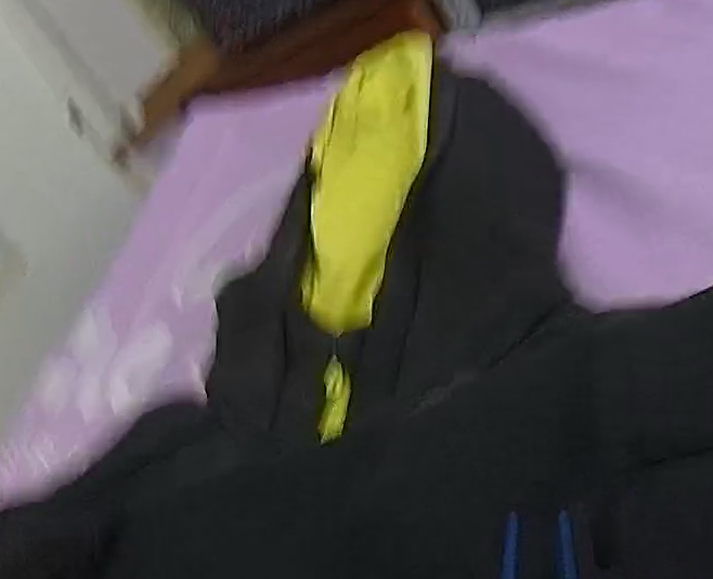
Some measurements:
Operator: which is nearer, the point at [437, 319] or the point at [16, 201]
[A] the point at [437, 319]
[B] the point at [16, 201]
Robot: A
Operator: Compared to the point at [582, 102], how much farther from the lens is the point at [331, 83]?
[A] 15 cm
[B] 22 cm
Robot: B
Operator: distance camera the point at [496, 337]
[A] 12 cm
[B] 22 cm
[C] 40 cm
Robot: B
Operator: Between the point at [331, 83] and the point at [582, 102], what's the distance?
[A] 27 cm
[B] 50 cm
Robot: A
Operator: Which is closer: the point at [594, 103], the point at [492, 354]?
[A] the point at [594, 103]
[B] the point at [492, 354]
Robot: B
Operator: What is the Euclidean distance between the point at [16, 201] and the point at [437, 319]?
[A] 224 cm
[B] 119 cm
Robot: B
